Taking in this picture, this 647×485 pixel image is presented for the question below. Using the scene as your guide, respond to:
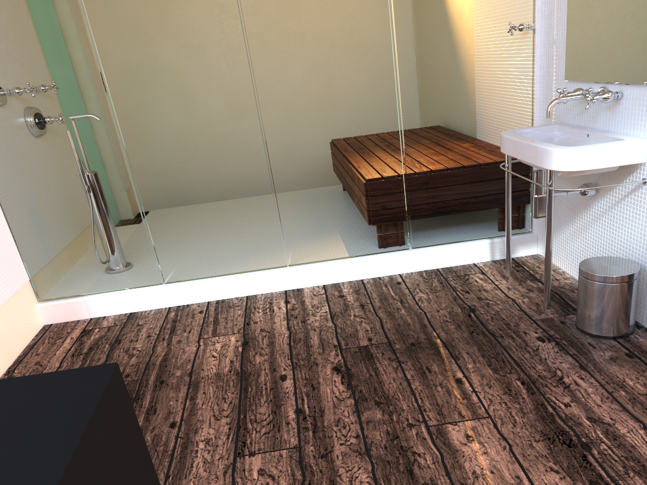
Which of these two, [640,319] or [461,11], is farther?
[461,11]

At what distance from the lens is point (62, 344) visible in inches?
109

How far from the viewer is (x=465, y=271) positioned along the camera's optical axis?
9.98ft

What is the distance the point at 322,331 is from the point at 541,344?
37.1 inches

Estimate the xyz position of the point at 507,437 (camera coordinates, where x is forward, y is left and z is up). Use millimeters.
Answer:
(1770, -582, -545)

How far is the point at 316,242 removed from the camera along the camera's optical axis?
302 centimetres

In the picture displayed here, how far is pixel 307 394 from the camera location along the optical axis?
2121mm

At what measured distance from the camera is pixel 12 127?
265 centimetres

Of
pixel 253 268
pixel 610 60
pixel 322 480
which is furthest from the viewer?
pixel 253 268

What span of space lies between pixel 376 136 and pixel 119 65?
127 centimetres

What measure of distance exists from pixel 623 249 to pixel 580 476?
3.68 feet

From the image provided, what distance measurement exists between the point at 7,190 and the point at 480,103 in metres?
2.39

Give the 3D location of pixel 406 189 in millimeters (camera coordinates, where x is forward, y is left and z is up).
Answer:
(2987, -443, 404)

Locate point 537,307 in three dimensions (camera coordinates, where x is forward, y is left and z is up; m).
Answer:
(2.54, -0.97, -0.20)

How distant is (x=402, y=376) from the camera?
2155 millimetres

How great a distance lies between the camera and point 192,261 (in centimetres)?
299

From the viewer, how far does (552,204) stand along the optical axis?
2.23 meters

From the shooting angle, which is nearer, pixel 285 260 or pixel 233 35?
pixel 233 35

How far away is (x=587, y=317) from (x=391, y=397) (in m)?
0.88

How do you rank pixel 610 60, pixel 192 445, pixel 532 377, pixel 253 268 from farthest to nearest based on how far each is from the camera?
1. pixel 253 268
2. pixel 610 60
3. pixel 532 377
4. pixel 192 445

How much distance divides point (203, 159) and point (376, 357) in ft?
4.30

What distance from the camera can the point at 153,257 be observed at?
2.96 metres
